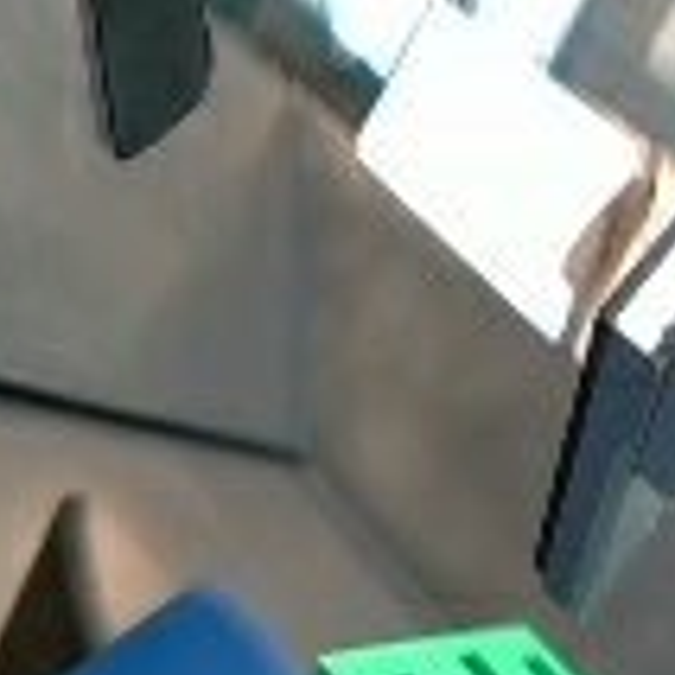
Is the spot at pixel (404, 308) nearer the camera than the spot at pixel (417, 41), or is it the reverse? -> the spot at pixel (404, 308)
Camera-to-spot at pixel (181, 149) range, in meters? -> approximately 0.591 meters
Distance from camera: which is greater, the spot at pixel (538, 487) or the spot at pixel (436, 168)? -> the spot at pixel (436, 168)
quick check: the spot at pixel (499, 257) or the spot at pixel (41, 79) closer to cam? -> the spot at pixel (41, 79)
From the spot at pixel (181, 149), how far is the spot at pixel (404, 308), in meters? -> approximately 0.170 meters
